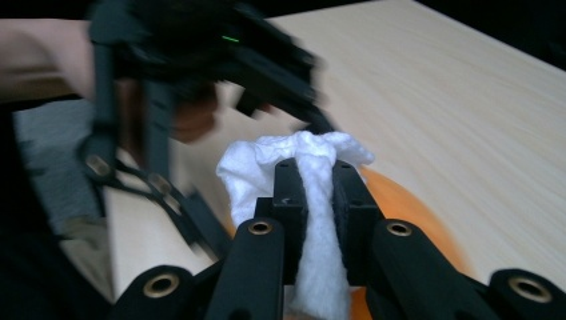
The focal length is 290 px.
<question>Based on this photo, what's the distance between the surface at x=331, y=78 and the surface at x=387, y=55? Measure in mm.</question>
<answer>Looks like 115 millimeters.</answer>
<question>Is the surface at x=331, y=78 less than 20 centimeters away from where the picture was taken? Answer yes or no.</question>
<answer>no</answer>
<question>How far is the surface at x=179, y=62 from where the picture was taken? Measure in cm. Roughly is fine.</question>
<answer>Somewhere near 13 centimeters.</answer>
